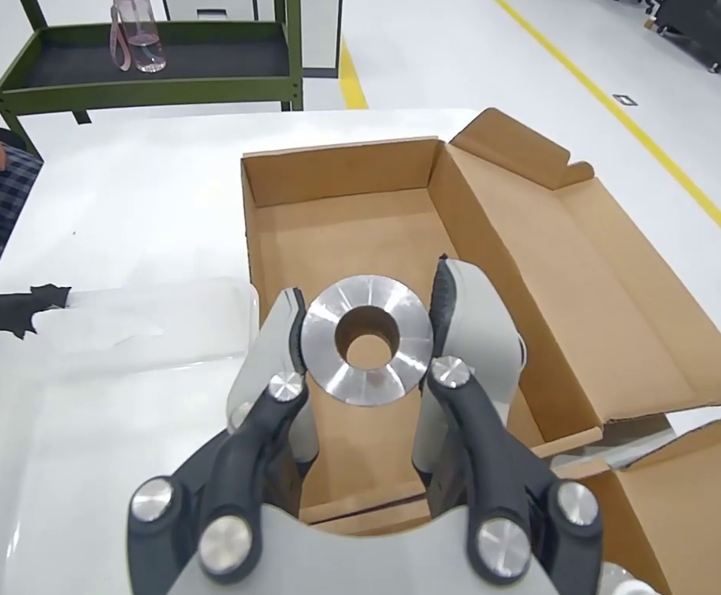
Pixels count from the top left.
- Tell me the distance from the viewpoint to the spot at pixel 447,12.
- 2458 mm
- Compared with the spot at pixel 164,306, is the spot at pixel 612,232 closer to the camera? True or false?
- False
- Determine whether the spot at pixel 296,406 is positioned farther from the camera than the spot at pixel 605,354. True or false?
- False
